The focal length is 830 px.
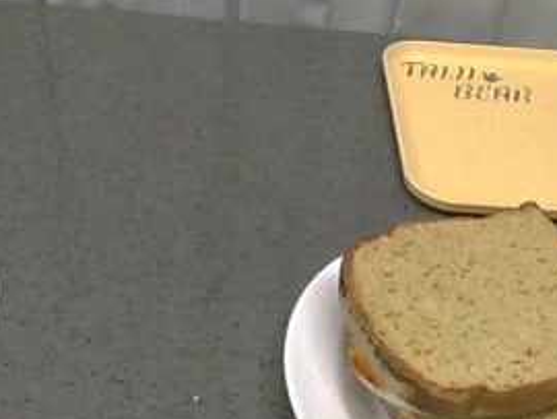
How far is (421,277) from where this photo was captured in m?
0.396

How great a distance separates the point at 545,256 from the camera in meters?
0.422

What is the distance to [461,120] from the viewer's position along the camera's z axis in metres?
0.646

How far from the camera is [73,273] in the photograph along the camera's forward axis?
1.593 ft

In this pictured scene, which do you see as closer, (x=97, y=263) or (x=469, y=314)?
(x=469, y=314)

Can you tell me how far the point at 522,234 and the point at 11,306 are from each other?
0.919ft

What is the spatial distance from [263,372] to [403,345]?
101mm

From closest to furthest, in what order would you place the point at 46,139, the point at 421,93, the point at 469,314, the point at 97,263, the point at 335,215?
1. the point at 469,314
2. the point at 97,263
3. the point at 335,215
4. the point at 46,139
5. the point at 421,93

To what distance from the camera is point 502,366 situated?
0.361m

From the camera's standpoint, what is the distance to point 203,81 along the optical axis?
67.0 cm

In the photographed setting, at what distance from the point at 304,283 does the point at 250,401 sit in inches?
3.59

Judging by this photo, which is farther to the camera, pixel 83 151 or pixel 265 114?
pixel 265 114

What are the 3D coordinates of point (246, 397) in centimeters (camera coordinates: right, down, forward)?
(-1.6, 9.3, 42.4)

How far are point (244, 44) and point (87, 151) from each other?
209 millimetres

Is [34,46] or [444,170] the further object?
[34,46]

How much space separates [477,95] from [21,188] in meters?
0.368

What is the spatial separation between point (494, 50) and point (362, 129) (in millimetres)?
178

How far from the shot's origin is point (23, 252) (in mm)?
495

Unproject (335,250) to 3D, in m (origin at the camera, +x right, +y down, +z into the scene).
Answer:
(0.035, 0.025, 0.517)

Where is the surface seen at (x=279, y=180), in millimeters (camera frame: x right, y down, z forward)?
(1, -21, 572)

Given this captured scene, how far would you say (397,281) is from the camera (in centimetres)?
39.1

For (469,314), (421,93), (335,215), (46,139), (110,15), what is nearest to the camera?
(469,314)

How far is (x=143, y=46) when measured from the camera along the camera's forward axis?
71.1 centimetres
